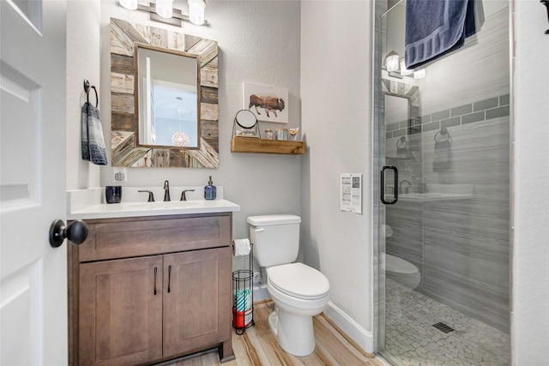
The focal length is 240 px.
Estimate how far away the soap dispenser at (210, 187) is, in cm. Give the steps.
Opposite edges: (210, 175), (210, 200)
Real size: about 19.8 cm
Size in the image = 200 - 175 = 25 px
Depth = focal length * real size / size in the image = 240 * 19.8 / 25 = 190.1 cm
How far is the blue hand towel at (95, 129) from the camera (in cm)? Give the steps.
Opposite edges: (86, 101), (96, 164)
Real size: about 37.3 cm
Size in the image = sqrt((96 - 86)^2 + (164 - 101)^2) = 64 px
Depth = focal length * real size / size in the image = 240 * 37.3 / 64 = 139.9 cm
